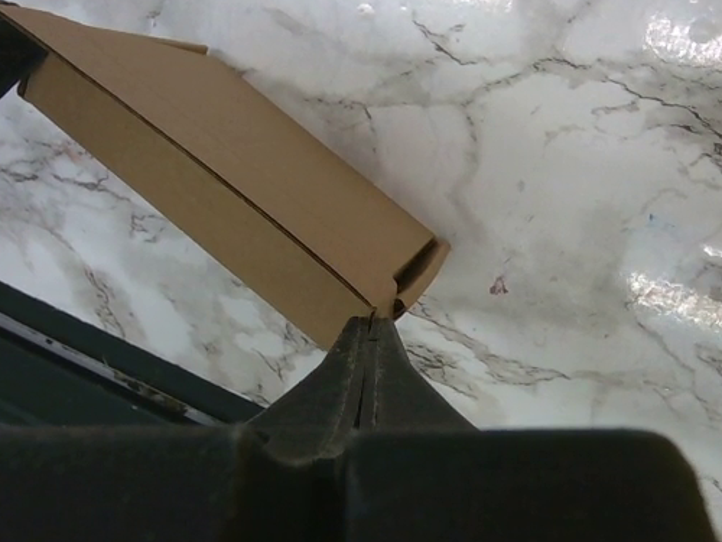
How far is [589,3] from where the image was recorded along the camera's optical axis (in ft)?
0.626

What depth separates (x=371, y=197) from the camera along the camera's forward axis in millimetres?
224

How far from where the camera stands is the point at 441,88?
0.217 m

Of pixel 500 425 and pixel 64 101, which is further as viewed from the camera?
pixel 500 425

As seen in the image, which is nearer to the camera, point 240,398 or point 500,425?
point 500,425

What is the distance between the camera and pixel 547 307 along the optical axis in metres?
0.229

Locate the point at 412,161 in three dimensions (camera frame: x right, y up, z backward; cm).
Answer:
(2.1, 4.5, -23.0)

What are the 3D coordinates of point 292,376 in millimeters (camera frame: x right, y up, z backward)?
(-33, -52, -285)

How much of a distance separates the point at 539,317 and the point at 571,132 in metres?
0.076

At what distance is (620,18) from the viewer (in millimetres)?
189

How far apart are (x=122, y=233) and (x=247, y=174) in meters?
0.151

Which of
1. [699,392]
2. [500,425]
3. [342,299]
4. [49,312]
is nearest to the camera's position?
[342,299]

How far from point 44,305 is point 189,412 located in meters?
0.105

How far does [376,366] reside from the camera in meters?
0.108

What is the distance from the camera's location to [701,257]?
0.665 feet

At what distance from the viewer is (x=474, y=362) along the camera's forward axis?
24.8cm

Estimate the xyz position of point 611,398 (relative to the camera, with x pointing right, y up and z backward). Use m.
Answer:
(0.104, -0.053, -0.231)

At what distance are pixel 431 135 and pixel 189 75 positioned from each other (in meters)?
0.093

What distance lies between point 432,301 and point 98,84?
0.150m

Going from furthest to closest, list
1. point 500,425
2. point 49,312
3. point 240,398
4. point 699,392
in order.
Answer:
point 49,312 → point 240,398 → point 500,425 → point 699,392

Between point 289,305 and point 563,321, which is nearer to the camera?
point 289,305

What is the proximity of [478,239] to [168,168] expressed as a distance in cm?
12.4

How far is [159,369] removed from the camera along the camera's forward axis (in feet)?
1.044
